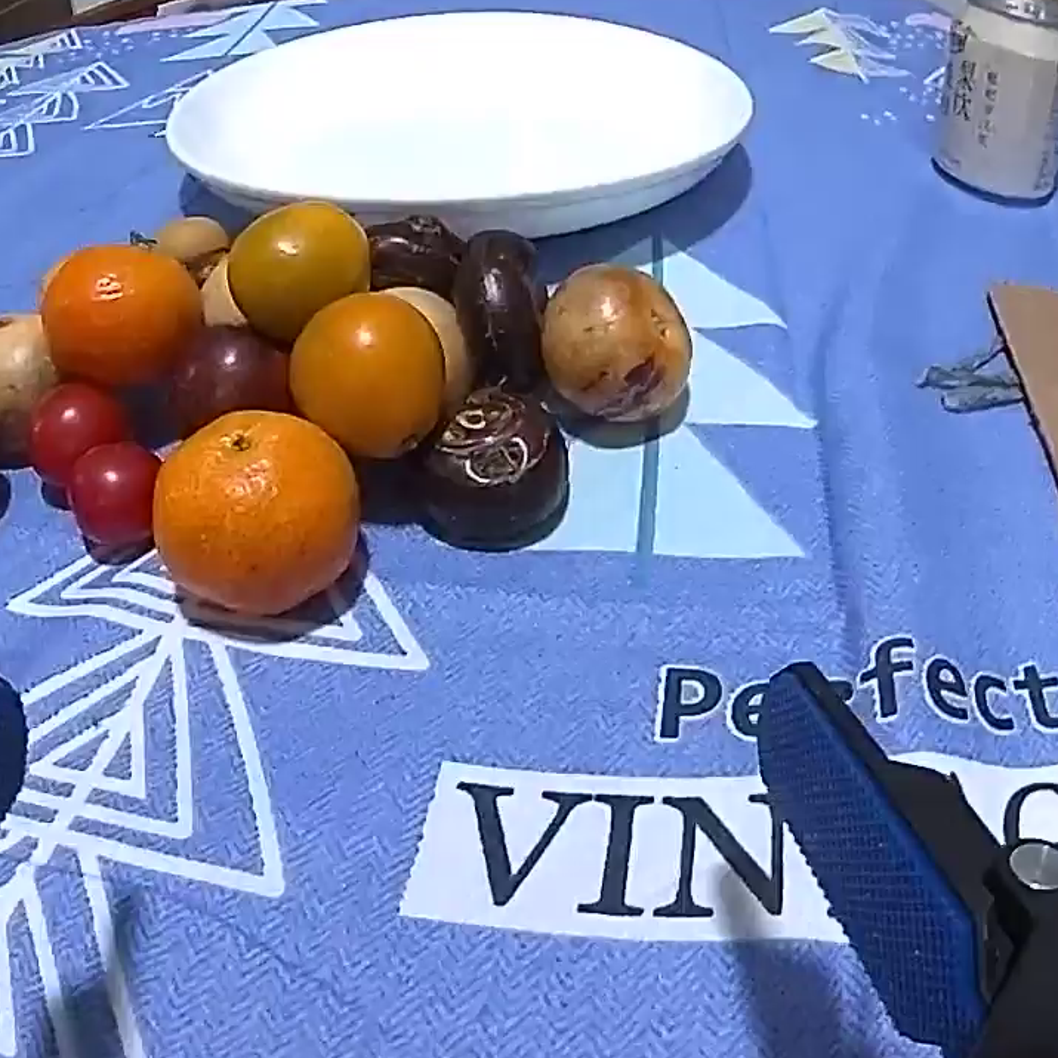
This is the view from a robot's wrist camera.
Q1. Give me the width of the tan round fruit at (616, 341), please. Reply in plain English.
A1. Side to side, the width of the tan round fruit at (616, 341) is about 4.0 cm.

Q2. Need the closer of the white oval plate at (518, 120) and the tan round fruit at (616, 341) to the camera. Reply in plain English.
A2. Between the tan round fruit at (616, 341) and the white oval plate at (518, 120), the nearer to the camera turns out to be the tan round fruit.

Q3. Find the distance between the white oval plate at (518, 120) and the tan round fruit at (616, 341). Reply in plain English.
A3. The straight-line distance between the white oval plate at (518, 120) and the tan round fruit at (616, 341) is 23.1 cm.

